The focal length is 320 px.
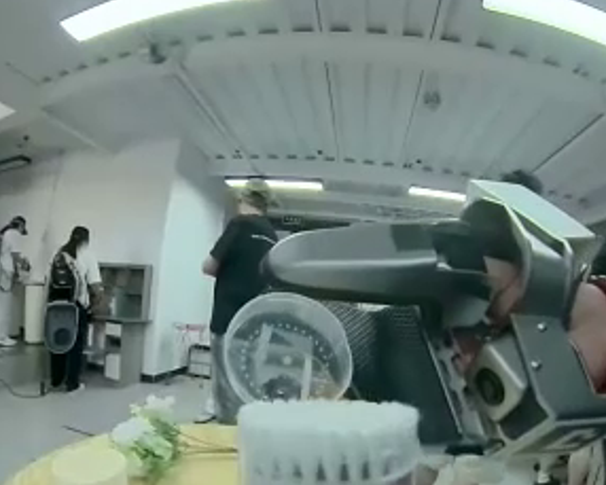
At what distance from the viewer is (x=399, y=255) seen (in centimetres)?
14.0

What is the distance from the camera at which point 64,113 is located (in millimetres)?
3063

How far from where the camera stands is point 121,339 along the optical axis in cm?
292.6

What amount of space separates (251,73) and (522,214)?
2.992 m

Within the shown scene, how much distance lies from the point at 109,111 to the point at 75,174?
1.197 metres

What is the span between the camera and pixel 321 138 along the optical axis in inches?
146.03

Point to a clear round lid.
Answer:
(284, 352)

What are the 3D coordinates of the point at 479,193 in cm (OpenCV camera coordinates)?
(9.7, -3.1, 16.9)

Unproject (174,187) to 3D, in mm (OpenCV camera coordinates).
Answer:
(-1428, -661, 3615)

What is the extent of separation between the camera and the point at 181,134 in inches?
147.24

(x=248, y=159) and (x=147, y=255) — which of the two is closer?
(x=147, y=255)

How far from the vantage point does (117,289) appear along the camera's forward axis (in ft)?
10.888

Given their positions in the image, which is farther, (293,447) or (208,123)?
(208,123)

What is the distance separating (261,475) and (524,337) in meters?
0.121

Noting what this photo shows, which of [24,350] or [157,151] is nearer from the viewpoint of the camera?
[24,350]

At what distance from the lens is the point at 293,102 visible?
310.8 cm

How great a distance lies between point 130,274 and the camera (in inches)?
131.84

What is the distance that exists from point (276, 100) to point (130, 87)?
1.344m
